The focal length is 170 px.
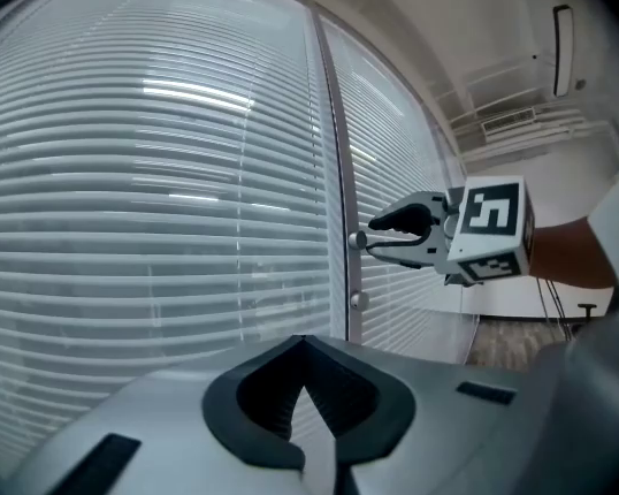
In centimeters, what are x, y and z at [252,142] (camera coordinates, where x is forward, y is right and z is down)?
(21.2, -7.6, -14.5)

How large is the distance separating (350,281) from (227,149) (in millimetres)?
266

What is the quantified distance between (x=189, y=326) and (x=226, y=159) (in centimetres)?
20.1

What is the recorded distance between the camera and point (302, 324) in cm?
23.4

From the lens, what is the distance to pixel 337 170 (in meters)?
0.295

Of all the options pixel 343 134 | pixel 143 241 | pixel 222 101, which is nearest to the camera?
pixel 143 241

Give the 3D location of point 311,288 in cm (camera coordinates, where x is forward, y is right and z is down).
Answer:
(24.8, 0.3, 6.0)

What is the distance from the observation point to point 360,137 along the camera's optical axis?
0.350 m

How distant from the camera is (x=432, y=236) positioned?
0.178m

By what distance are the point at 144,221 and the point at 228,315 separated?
5.43 inches

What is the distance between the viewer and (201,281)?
0.167 metres

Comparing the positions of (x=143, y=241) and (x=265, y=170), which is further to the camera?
(x=265, y=170)

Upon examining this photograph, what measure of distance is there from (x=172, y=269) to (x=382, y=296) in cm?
36.5

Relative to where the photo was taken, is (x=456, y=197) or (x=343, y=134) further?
(x=343, y=134)

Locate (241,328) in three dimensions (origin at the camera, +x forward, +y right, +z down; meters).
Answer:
(0.185, -0.081, 0.096)

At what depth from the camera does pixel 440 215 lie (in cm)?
17.9

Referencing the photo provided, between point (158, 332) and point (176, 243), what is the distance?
0.318 feet

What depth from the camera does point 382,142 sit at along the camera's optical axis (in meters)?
0.409

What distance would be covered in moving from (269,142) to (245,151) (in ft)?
0.138

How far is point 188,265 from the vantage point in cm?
16.0

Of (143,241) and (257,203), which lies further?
(257,203)

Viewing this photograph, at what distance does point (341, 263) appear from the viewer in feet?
0.920

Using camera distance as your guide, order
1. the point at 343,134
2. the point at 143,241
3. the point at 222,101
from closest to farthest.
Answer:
the point at 143,241 → the point at 222,101 → the point at 343,134
